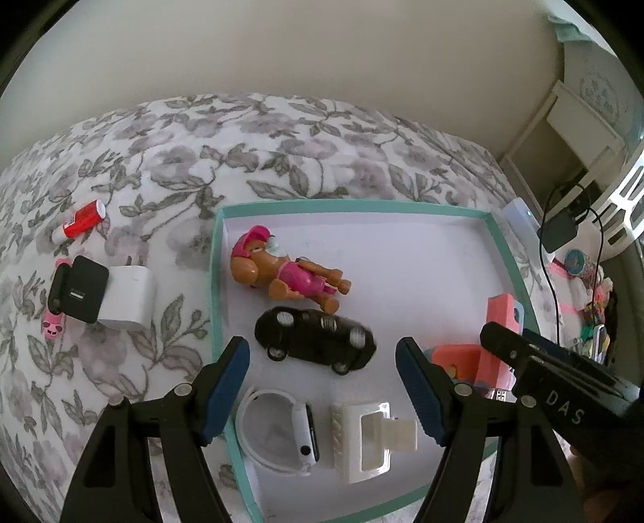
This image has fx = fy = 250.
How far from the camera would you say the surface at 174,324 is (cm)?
Approximately 15.3 centimetres.
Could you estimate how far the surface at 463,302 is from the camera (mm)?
The surface at 463,302 sits about 206 millimetres away.
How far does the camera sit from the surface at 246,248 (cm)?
Estimated at 15.1 centimetres.
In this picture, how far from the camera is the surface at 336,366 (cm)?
I'd estimate 15.0 centimetres.
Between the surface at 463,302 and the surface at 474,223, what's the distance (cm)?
Around 10.8 centimetres, point to point.
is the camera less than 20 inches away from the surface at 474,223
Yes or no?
yes
